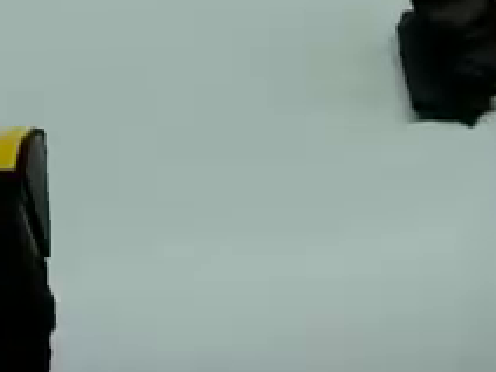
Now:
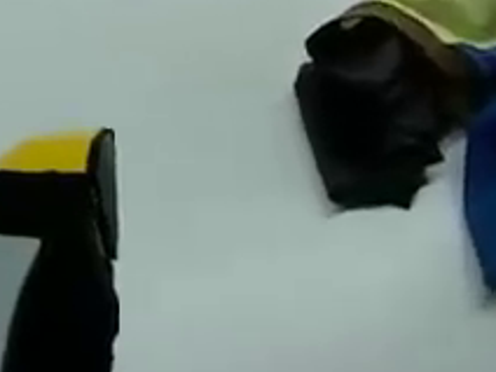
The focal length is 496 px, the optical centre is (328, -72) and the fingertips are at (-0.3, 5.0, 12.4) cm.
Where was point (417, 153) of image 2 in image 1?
[485, 85]
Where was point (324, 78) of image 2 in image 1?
[421, 18]
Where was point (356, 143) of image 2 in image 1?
[440, 69]
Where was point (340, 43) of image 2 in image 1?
out of view
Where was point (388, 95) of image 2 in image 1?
[468, 35]
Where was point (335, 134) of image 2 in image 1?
[426, 61]
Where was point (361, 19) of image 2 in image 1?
out of view
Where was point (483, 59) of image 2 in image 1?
out of view
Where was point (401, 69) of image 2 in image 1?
[481, 16]
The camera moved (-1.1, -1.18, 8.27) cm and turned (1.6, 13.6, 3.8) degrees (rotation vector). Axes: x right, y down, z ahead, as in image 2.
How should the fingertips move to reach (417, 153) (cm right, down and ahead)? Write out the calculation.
Match in image 1: (485, 85)
Lens distortion: too large to triangulate
Depth by eye: about 25.4 cm
Right of the camera: about 5.0 cm
Down from the camera: about 12.6 cm
From the fingertips = (right, down, depth) - fingertips = (5.0, 12.6, 25.4) - (-0.3, 5.0, 12.4) = (5.3, 7.6, 13.0) cm
Between the fingers? no
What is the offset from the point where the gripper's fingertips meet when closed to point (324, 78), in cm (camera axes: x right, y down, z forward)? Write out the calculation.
Match in image 1: (421, 18)
Lens distortion: small
Without the rotation = (421, 18) rotated by (-1.6, -13.6, -3.8) degrees = (309, 28)
Disparity in y = 28 - 78 = -50 px
Pixels from centre = 28 - (-72) = 100 px
Depth = (focal length * move down - pixels from centre * move ahead) / disparity = (496 * (-1.18) - 100 * 8.27) / (-50) = (-585.28 - 827) / (-50) = -1412.28 / (-50) = 28.2 cm
Right of the camera: about -0.3 cm
Down from the camera: about 8.8 cm
From the fingertips = (right, down, depth) - fingertips = (-0.3, 8.8, 28.2) - (-0.3, 5.0, 12.4) = (0.0, 3.8, 15.8) cm
Between the fingers? no
